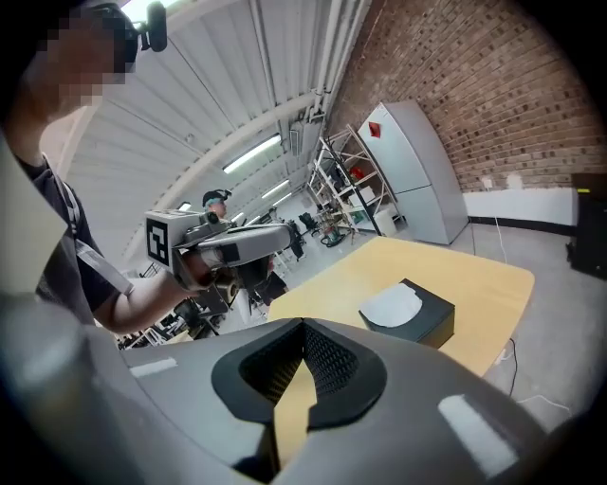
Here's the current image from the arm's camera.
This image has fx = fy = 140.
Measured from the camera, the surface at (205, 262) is 15.0 cm away.
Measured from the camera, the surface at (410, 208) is 138.4 cm away.
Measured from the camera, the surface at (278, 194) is 508.4 cm away.
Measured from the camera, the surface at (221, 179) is 303.2 cm away.
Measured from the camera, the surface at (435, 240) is 124.1 cm away.
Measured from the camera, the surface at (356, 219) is 356.1 cm away.
